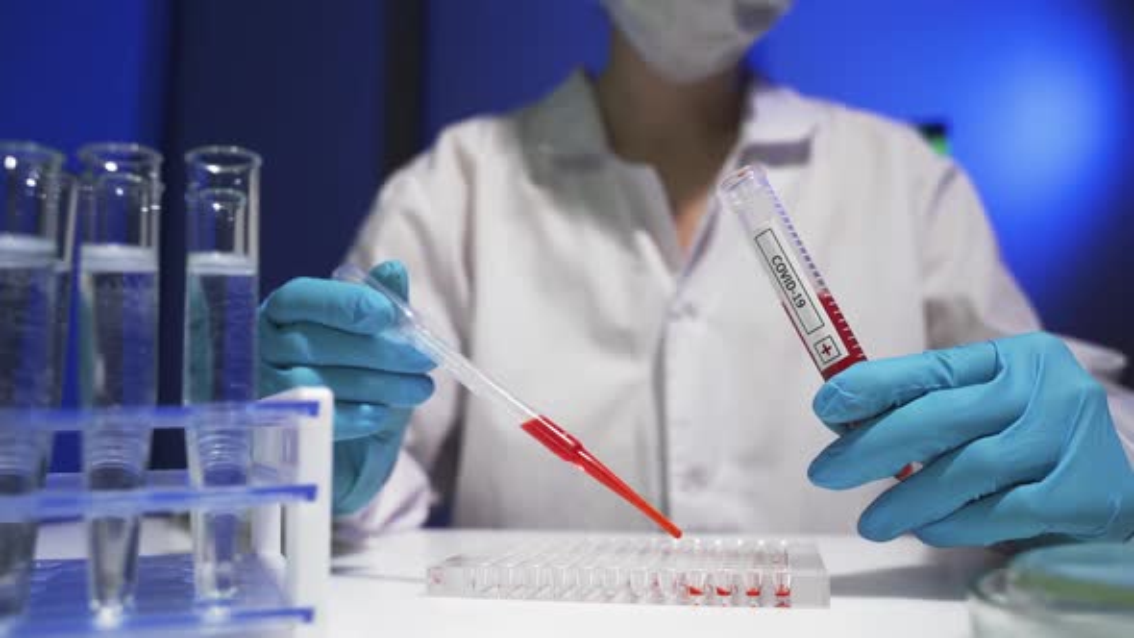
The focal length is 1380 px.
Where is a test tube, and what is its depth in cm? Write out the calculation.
Position in the image: (116, 366)
Opposite edges: (112, 615), (120, 173)
Span in pixels = sqrt((120 - 112)^2 + (615 - 173)^2) = 442 px
Physical span ≈ 13.9 cm
Depth = focal length * physical span / span in pixels = 1380 * 13.9 / 442 = 43.4 cm
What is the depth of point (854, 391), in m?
0.525
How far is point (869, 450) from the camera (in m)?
0.527
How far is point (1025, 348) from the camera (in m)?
0.559
